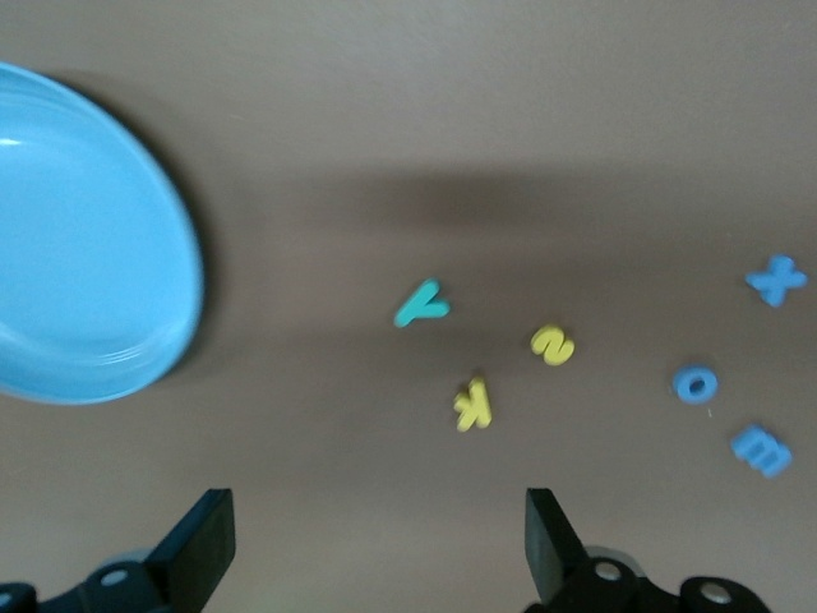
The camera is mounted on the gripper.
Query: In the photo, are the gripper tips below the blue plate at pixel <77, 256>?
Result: yes
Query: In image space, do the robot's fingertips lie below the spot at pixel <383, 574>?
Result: no
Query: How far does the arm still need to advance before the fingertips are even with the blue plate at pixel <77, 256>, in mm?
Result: 136 mm
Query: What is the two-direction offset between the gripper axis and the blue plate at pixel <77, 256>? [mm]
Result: 190 mm left, then 84 mm up
